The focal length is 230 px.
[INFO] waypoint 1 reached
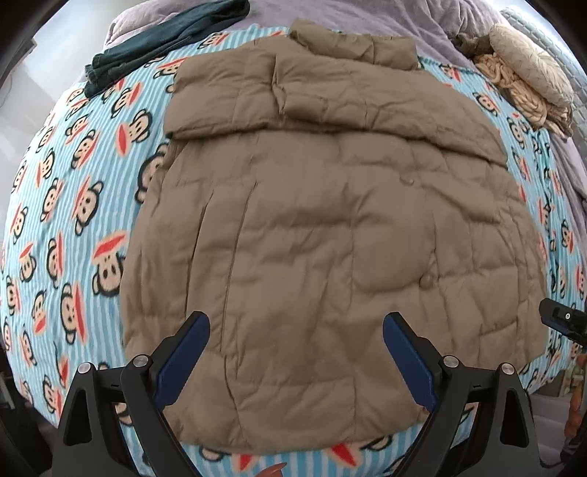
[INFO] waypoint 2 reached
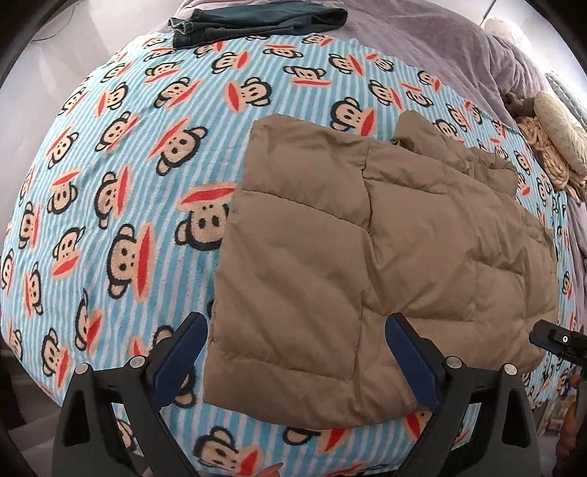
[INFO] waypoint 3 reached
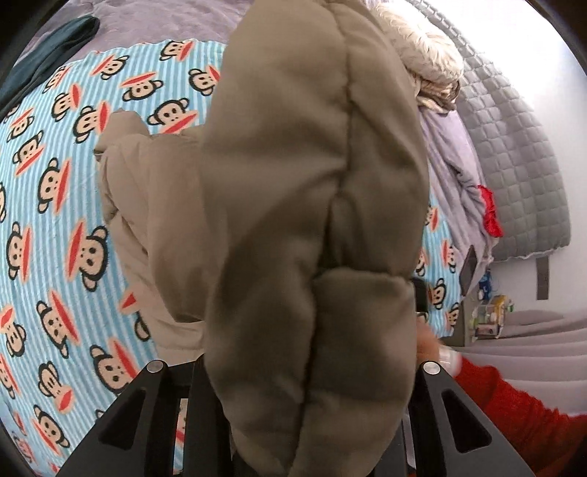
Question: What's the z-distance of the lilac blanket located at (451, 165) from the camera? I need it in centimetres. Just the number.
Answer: 55.4

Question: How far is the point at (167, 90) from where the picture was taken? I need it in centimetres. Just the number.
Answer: 26.9

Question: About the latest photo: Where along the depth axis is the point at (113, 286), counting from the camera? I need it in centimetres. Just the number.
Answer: 21.3

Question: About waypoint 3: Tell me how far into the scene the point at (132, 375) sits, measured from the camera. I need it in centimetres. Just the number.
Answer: 20.1

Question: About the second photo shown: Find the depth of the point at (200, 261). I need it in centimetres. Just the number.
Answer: 20.5

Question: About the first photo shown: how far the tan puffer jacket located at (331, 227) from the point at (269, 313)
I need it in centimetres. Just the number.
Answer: 8.5

